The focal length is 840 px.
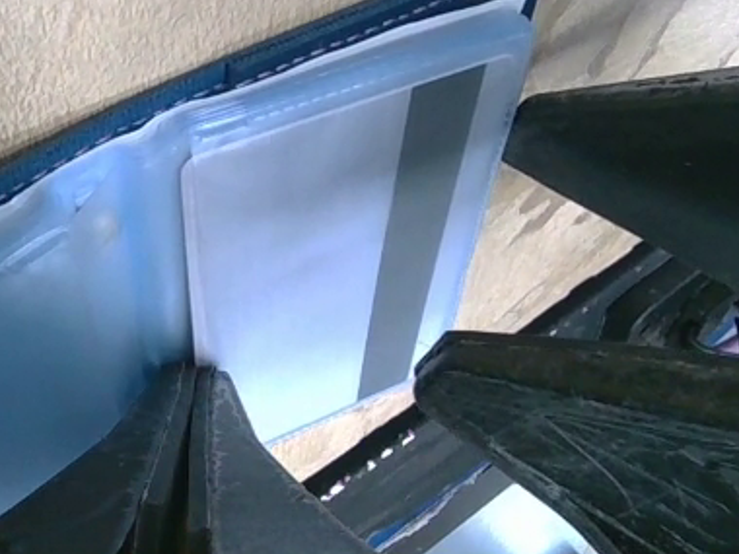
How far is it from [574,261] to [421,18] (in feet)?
0.466

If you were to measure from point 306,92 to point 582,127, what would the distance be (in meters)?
0.048

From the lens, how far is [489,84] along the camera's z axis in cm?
13.6

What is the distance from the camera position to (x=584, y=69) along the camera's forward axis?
0.576 ft

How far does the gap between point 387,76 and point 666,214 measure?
0.183ft

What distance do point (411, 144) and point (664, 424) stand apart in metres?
0.058

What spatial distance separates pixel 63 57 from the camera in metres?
0.089

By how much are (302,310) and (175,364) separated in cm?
2.4

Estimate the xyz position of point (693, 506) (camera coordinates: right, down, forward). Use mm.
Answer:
(38, 27, 108)

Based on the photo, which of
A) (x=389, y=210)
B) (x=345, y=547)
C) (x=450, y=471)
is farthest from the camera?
(x=450, y=471)

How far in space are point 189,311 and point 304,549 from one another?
63 millimetres

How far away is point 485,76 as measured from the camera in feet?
0.443

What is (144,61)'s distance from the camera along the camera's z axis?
9.7 cm

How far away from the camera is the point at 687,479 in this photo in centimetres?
10.5

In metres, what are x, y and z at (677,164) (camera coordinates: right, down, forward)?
(0.048, -0.018, 0.139)

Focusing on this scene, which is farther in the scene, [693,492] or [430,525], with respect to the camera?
[430,525]

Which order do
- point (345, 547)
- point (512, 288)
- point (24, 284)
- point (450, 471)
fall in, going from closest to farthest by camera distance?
1. point (345, 547)
2. point (24, 284)
3. point (512, 288)
4. point (450, 471)

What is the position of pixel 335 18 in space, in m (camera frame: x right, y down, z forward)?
(-0.005, -0.036, 0.114)

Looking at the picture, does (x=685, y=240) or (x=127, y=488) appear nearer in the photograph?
(x=127, y=488)

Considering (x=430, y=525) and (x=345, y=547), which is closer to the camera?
(x=345, y=547)

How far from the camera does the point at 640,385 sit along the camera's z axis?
0.325ft

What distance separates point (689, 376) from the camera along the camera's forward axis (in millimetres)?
98

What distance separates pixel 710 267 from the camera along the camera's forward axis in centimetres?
15.4
